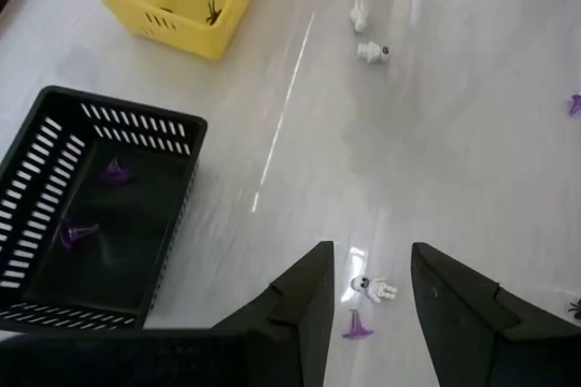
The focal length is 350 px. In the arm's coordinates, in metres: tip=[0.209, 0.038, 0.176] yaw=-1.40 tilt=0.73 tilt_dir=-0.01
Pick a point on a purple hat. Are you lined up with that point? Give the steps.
Purple hat: pixel (356, 325)
Spot straight below the gripper: (320, 301)
Offset right in the image ≈ 0.029 m
Offset up in the image ≈ -0.018 m
Image right, in the arm's axes = (cos(yaw), sin(yaw)) = (cos(-1.40), sin(-1.40)) = (0.170, -0.985)
Image up, in the arm's axes = (-sin(yaw), cos(yaw)) = (0.985, 0.170)
Move = offset right × image right + offset up × image up = 0.029 × (0.170, -0.985) + (-0.018) × (0.985, 0.170) = (-0.013, -0.032) m
Goal = tip + move = (0.209, 0.038) + (-0.013, -0.032) = (0.196, 0.006) m
Distance to move = √((-0.013)² + (-0.032)²) = 0.035 m
Lined up (within 0.02 m)? 0.035 ≥ 0.02, so no
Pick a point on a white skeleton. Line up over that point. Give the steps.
White skeleton: pixel (371, 287)
Spot straight below the gripper: (320, 301)
Offset right in the image ≈ 0.040 m
Offset up in the image ≈ 0.010 m
Image right, in the arm's axes = (cos(yaw), sin(yaw)) = (cos(-1.40), sin(-1.40)) = (0.170, -0.985)
Image up, in the arm's axes = (-sin(yaw), cos(yaw)) = (0.985, 0.170)
Move = offset right × image right + offset up × image up = 0.040 × (0.170, -0.985) + 0.010 × (0.985, 0.170) = (0.017, -0.038) m
Goal = tip + move = (0.209, 0.038) + (0.017, -0.038) = (0.226, 0.000) m
Distance to move = √(0.017² + (-0.038)²) = 0.042 m
Already lined up (within 0.02 m)? 0.042 ≥ 0.02, so no
